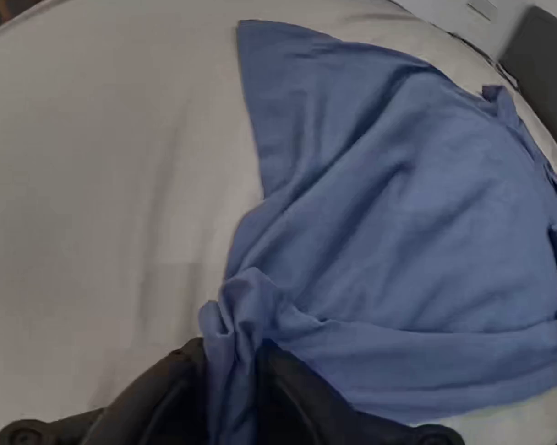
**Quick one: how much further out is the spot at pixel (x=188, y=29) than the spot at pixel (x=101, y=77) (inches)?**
About 2.7 inches further away.

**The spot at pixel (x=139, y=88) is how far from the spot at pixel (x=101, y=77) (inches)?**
Roughly 1.9 inches in a straight line.

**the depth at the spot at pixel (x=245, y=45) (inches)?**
Depth: 9.0 inches.

